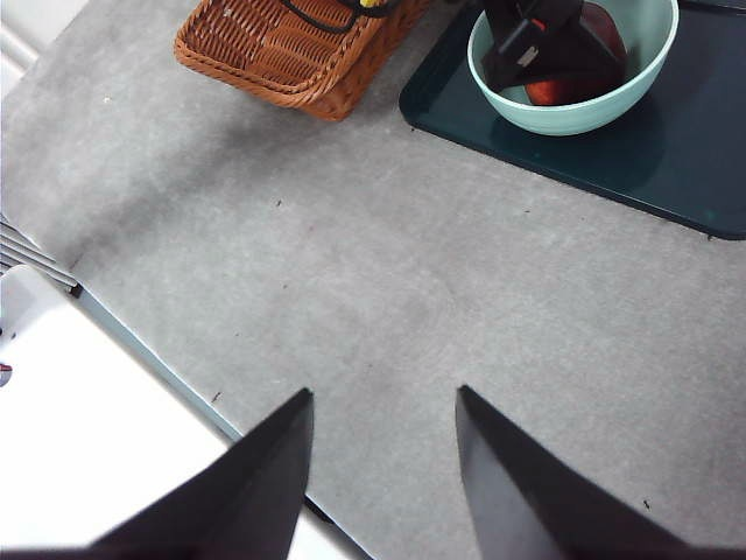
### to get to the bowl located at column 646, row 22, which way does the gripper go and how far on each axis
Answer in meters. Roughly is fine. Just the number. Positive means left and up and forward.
-0.16, 0.10, 0.25

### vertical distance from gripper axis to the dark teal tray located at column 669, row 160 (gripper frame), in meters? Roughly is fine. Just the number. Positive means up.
0.02

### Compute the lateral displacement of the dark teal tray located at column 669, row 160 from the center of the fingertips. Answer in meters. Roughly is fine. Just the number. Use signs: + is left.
-0.17

